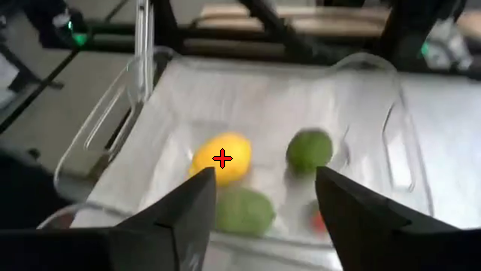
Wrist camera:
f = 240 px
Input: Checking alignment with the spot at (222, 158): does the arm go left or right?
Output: left
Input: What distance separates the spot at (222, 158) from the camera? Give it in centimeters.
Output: 24.0 centimetres
